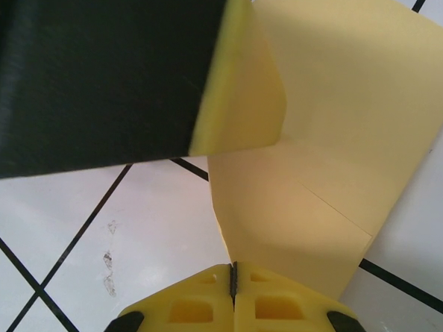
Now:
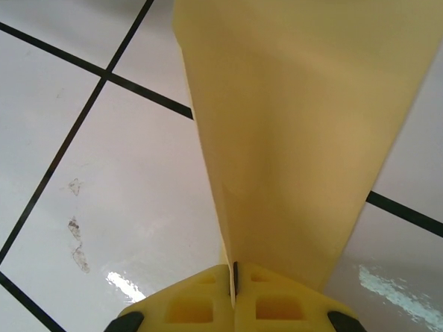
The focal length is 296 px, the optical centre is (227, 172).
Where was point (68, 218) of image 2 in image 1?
[103, 252]
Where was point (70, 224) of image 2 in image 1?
[105, 256]
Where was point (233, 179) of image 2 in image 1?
[233, 227]
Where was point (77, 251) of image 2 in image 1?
[108, 278]
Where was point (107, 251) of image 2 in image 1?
[131, 280]
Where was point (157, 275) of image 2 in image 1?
hidden
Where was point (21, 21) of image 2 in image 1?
hidden
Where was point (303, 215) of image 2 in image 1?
[285, 257]
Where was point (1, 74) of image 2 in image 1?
hidden
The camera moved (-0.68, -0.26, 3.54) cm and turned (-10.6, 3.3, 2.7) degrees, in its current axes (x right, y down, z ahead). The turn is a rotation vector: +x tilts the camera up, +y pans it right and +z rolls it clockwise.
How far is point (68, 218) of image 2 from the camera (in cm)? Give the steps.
In image 1: (103, 252)
Lens distortion: small
Corrected for the turn = (103, 252) rotated by (10.6, -3.3, -2.7) degrees = (90, 203)
Disparity in x = 90 - 68 = 22 px
Pixels from centre = 90 - 227 = -137 px
Depth = (focal length · move right - pixels from centre · move ahead) / disparity = (296 · (-0.68) - (-137) · 3.54) / 22 = (-201.28 - (-484.98)) / 22 = 283.7 / 22 = 12.9 cm
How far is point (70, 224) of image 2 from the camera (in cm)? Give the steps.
In image 1: (105, 256)
Lens distortion: small
Corrected for the turn = (105, 256) rotated by (10.6, -3.3, -2.7) degrees = (92, 206)
Disparity in x = 92 - 70 = 22 px
Pixels from centre = 92 - 227 = -135 px
Depth = (focal length · move right - pixels from centre · move ahead) / disparity = (296 · (-0.68) - (-135) · 3.54) / 22 = (-201.28 - (-477.9)) / 22 = 276.62 / 22 = 12.6 cm
